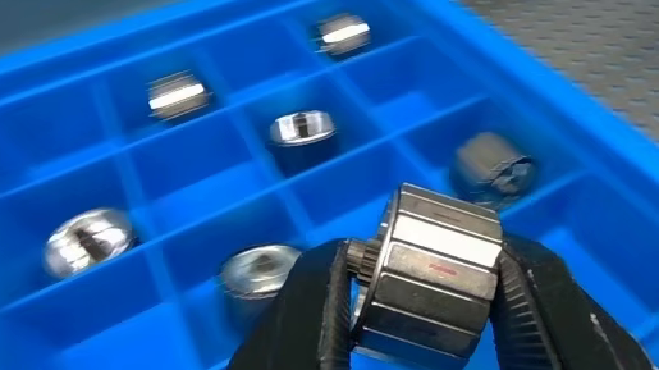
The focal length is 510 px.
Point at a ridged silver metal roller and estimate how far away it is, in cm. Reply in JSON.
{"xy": [425, 274], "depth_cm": 8.6}
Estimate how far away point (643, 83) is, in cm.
30.2
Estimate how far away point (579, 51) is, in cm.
32.6
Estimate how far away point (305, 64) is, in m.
0.273
